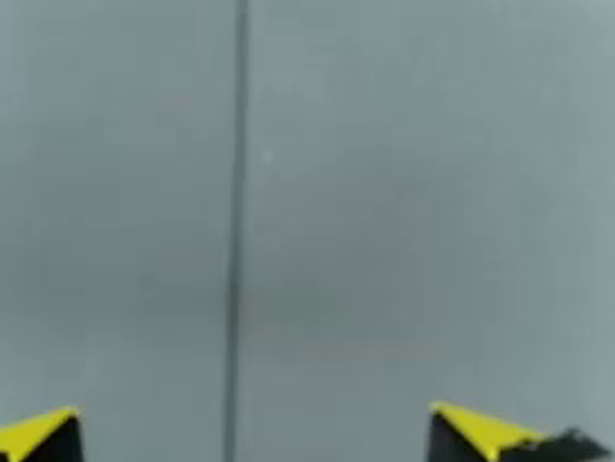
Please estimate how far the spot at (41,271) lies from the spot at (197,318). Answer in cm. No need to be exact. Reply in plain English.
The spot at (41,271) and the spot at (197,318) sit about 12 cm from each other.
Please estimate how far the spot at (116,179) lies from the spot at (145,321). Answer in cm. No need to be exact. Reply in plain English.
The spot at (116,179) and the spot at (145,321) sit about 10 cm from each other.
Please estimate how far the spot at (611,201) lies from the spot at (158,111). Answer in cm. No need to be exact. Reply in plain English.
The spot at (611,201) and the spot at (158,111) sit about 38 cm from each other.
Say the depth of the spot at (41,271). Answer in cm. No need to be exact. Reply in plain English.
The spot at (41,271) has a depth from the camera of 31 cm.
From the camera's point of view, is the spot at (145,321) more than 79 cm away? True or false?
False.
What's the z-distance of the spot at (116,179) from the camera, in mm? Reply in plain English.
The camera sees the spot at (116,179) at a depth of 314 mm.
